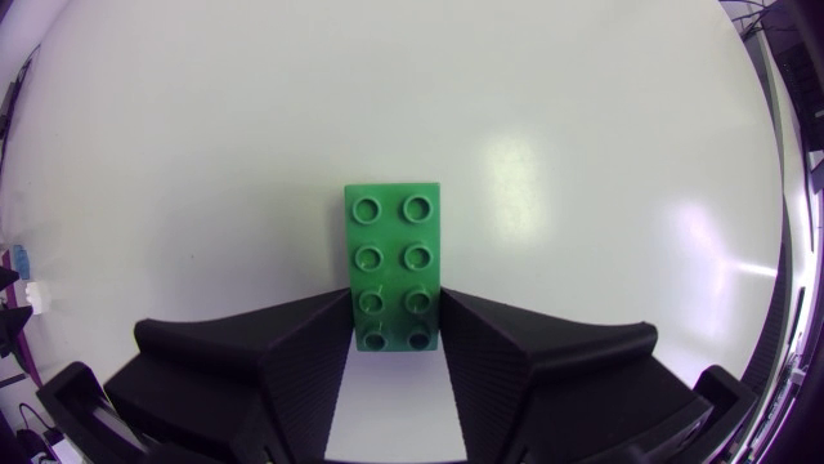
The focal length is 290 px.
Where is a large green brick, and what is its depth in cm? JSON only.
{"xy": [392, 258], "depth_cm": 10.2}
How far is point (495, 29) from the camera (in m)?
0.124
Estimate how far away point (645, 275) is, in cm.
12.2
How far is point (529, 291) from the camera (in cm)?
12.3
